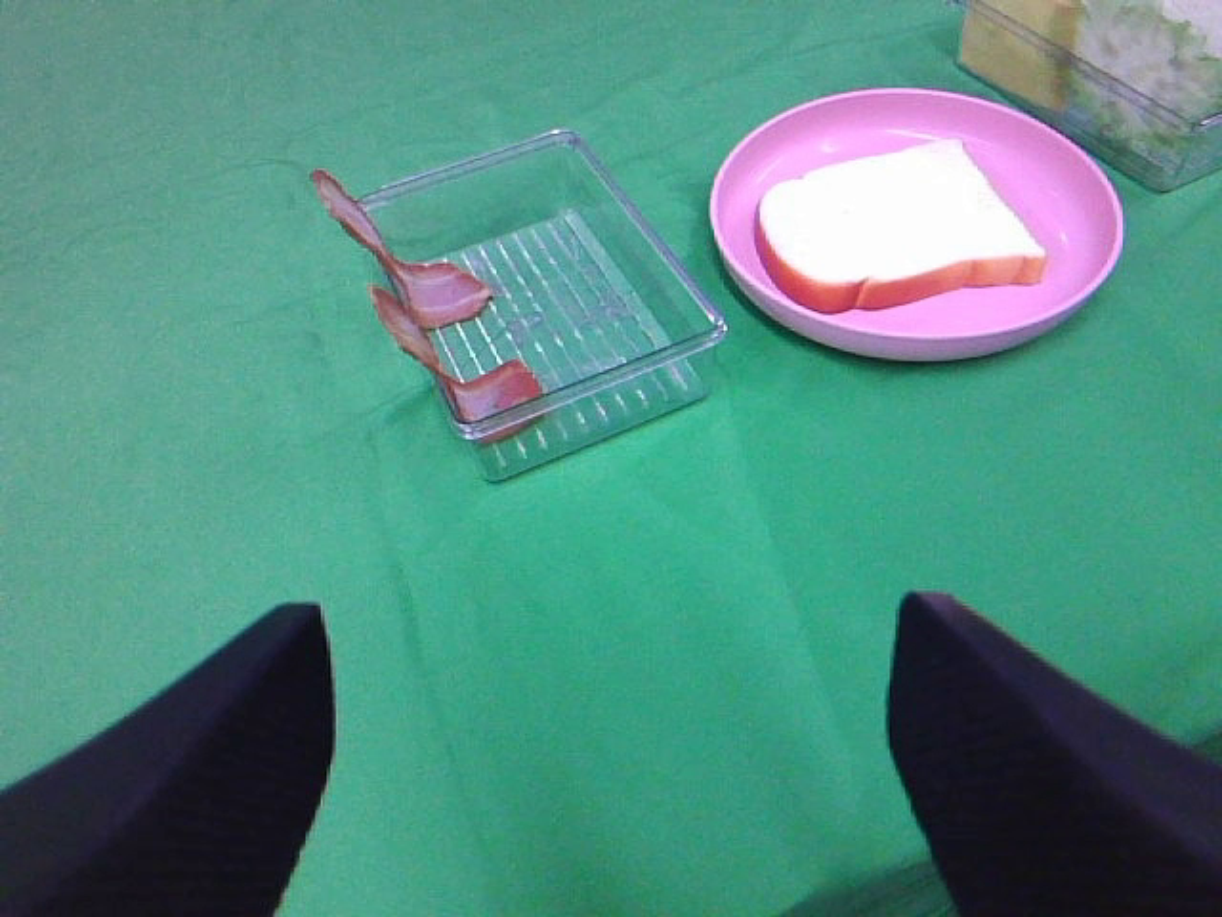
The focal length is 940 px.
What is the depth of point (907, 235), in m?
0.494
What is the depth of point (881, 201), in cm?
51.3
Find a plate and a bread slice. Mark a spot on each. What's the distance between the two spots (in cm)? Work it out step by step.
Plate: at (1051, 182), depth ≈ 52.7 cm
Bread slice: at (884, 230), depth ≈ 49.9 cm
Gap across the image ≈ 10.5 cm
Depth gap = 52.7 - 49.9 = 2.8 cm
Straight-line distance = √(gap across the image² + depth gap²) = √(10.5² + 2.8²) = 10.9 cm
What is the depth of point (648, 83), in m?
0.659
